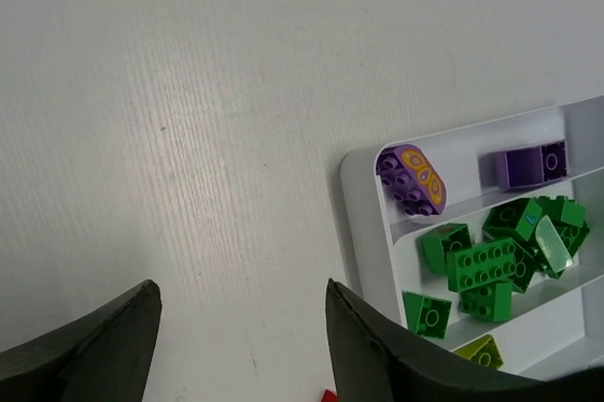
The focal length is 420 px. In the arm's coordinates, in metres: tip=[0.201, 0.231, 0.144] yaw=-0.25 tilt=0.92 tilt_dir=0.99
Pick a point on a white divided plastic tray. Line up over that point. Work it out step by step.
White divided plastic tray: pixel (552, 338)
Spot straight below the gripper: (168, 260)
Offset right in the image ≈ 0.385 m
Offset up in the image ≈ -0.086 m
Image right, in the arm's axes = (cos(yaw), sin(yaw)) = (cos(-0.25), sin(-0.25)) = (0.969, -0.247)
Image up, in the arm's axes = (-sin(yaw), cos(yaw)) = (0.247, 0.969)
Move = offset right × image right + offset up × image up = 0.385 × (0.969, -0.247) + (-0.086) × (0.247, 0.969) = (0.352, -0.178) m
New position = tip + move = (0.201, 0.231) + (0.352, -0.178) = (0.553, 0.053) m
Length of the move = √(0.352² + (-0.178)²) = 0.394 m
Lined up already (within 0.02 m)? 0.394 ≥ 0.02, so no
